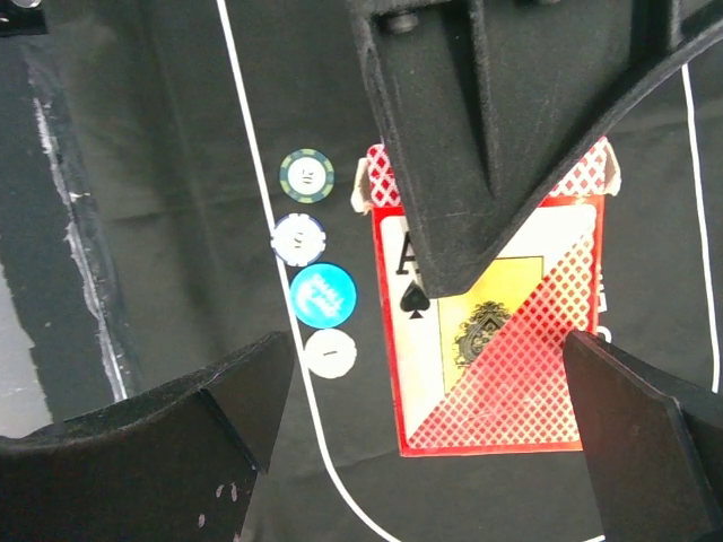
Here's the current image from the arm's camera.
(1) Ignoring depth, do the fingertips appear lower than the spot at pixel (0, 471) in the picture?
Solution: No
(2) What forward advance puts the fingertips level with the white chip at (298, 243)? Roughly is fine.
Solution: About 177 mm
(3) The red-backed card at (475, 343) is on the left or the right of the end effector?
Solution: Right
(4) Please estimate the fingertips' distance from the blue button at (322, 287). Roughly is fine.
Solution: About 239 mm
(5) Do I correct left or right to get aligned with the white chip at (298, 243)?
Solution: Left
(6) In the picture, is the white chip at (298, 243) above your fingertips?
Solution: Yes
